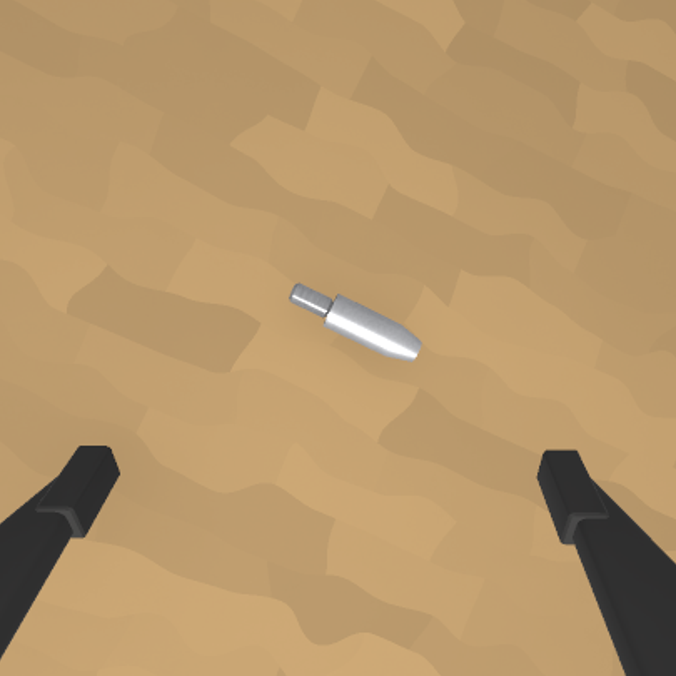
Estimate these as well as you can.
Say whether the plug at pixel (359, 322) is less than 1 in from the pincer tips.
Options: Yes | No

No

Given the gripper's current pointing direction, how far ahead of the fingertips is point (25, 423)?

0.3 in

Can you confirm point (199, 413) lies to the right of the end effector?
Options: Yes | No

No

how far do the fingers have to go forward to get to point (42, 131)
Options: 8.3 in | 2.0 in | 4.1 in

2.0 in

Point (25, 423) is to the right of the end effector, true?
Options: No | Yes

No

Compute the distance along the gripper's forward axis from the finger tips to point (199, 413).
Options: 1.8 in | 0.6 in | 1.0 in

0.6 in

